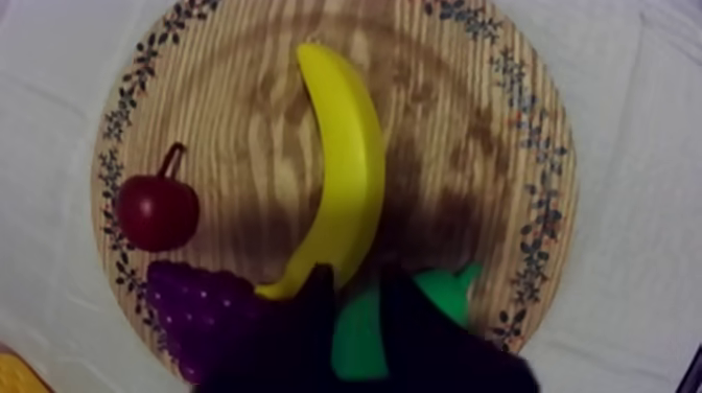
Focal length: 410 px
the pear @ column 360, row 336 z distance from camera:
8.1 in
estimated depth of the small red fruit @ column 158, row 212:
8.8 in
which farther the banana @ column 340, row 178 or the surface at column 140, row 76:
The surface at column 140, row 76
